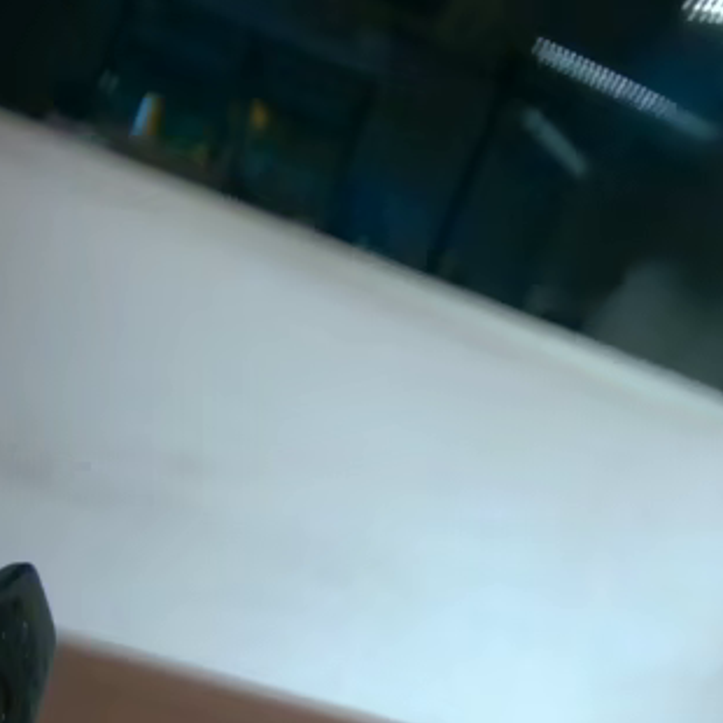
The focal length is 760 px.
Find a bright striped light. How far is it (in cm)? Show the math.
Pixel: (558, 59)
Edges: (535, 47), (716, 134)
Size in the image = sqrt((716 - 535)^2 + (134 - 47)^2) = 201 px
True size: about 18.1 cm
Depth = focal length * true size / size in the image = 760 * 18.1 / 201 = 68.4 cm
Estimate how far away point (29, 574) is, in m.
0.091
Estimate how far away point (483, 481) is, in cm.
69.0
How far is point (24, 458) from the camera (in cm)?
62.0
